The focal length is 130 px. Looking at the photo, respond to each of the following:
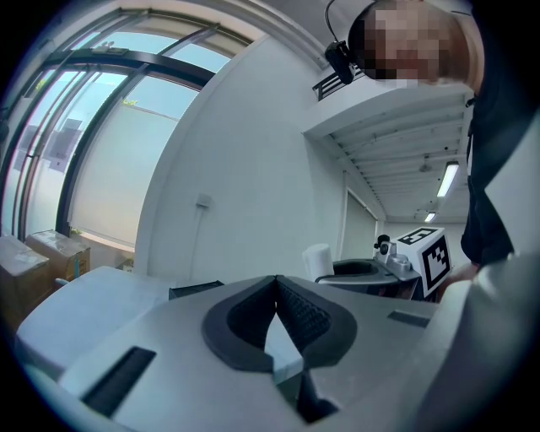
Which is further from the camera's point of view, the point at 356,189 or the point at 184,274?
the point at 356,189

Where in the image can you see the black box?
(195, 290)

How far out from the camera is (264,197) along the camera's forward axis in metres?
1.132

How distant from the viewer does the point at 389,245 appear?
5.90 inches

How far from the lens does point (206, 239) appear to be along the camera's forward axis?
828 millimetres

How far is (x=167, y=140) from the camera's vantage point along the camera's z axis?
0.640 meters

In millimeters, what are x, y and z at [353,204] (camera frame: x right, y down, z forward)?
(1880, -236, 2662)

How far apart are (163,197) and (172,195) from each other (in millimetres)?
62

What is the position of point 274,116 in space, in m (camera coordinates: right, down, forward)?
(0.029, -1.104, 1.213)

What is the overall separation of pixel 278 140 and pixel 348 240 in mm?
2365

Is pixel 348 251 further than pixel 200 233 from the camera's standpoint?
Yes

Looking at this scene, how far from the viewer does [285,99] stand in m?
1.330

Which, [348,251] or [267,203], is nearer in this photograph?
[267,203]

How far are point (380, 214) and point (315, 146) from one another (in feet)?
14.353

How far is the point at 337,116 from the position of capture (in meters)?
1.150

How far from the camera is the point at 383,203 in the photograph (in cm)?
367.2

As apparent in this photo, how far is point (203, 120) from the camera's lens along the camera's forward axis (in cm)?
78.5

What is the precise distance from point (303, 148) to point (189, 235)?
154.7cm
